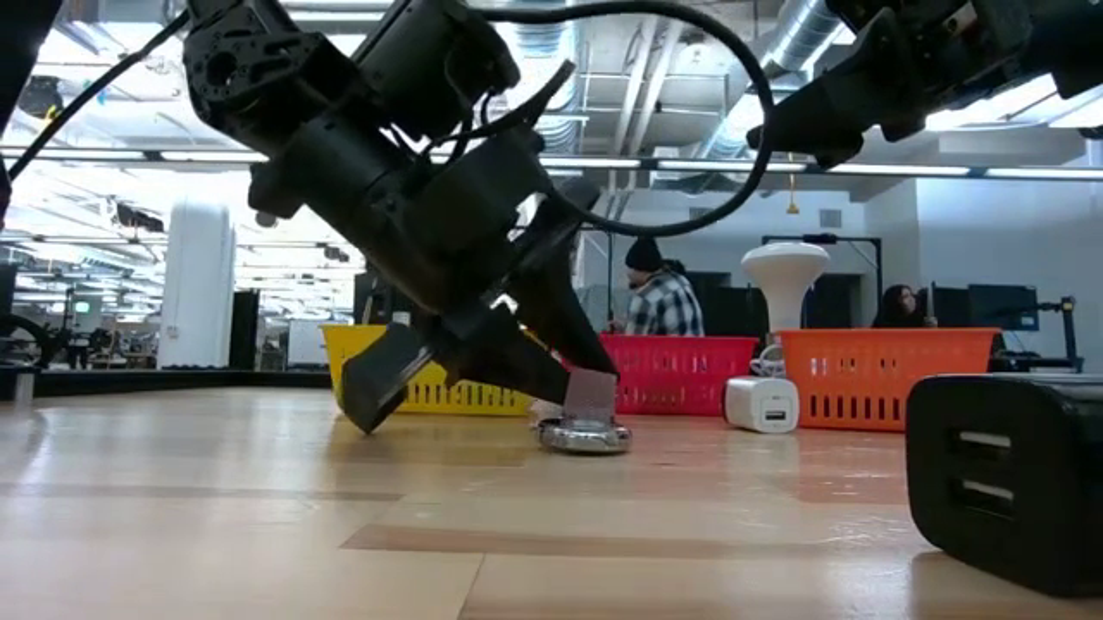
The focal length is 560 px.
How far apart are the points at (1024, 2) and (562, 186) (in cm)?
22.8
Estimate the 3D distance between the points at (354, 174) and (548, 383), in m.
0.14
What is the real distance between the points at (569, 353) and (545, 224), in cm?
7.8
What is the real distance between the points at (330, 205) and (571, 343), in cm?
14.2
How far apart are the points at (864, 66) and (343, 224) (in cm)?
30.0
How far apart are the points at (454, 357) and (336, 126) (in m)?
0.13
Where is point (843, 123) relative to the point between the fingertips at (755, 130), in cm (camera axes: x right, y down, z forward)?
4.1, 0.5, -2.7
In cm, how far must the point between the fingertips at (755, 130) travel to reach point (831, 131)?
6.0
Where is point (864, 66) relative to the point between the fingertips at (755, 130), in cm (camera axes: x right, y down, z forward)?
5.1, -2.7, -3.0
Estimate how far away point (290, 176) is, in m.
0.29
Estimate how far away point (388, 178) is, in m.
0.28
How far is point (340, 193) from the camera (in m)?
0.28
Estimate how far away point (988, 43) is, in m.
0.26
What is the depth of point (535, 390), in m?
0.28
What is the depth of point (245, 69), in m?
0.28
